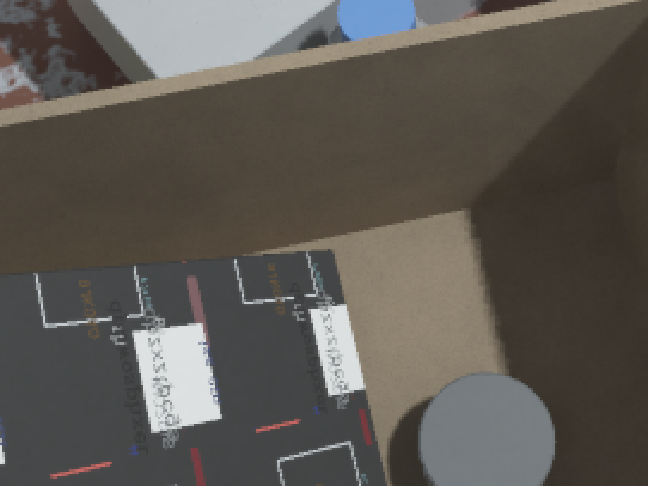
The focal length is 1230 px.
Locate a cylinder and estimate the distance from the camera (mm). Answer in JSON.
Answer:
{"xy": [486, 446], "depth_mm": 498}

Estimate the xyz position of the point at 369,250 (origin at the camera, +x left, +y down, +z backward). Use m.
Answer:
(-0.021, 0.003, -0.565)

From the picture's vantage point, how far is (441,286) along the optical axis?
55.6 centimetres

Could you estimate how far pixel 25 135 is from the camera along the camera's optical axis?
424 mm

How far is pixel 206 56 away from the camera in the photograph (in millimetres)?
504

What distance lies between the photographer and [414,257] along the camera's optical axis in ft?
1.842

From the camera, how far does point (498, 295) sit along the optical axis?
55.1cm

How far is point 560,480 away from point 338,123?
185 mm

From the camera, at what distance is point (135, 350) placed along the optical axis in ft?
1.136

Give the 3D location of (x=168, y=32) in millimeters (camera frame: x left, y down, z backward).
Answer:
(64, -87, -510)

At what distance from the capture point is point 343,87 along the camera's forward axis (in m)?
0.431

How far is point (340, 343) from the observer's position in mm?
402
